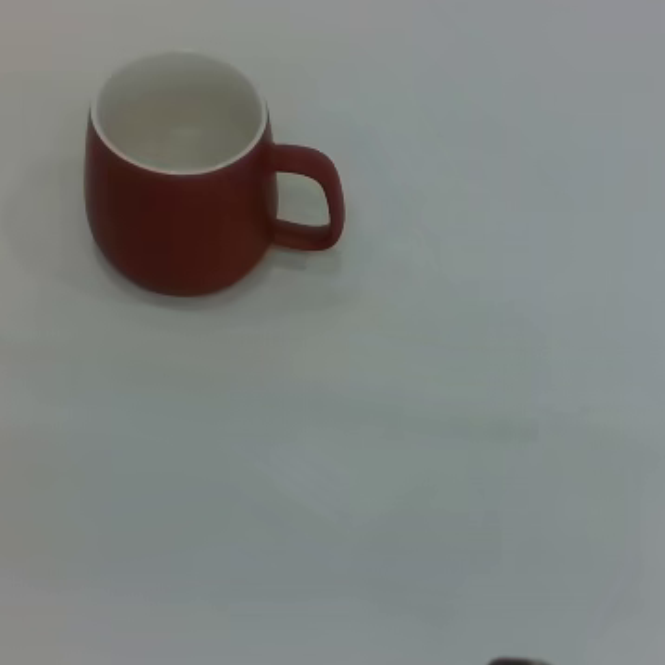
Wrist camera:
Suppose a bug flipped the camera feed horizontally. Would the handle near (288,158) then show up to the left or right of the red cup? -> left
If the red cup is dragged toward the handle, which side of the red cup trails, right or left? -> left
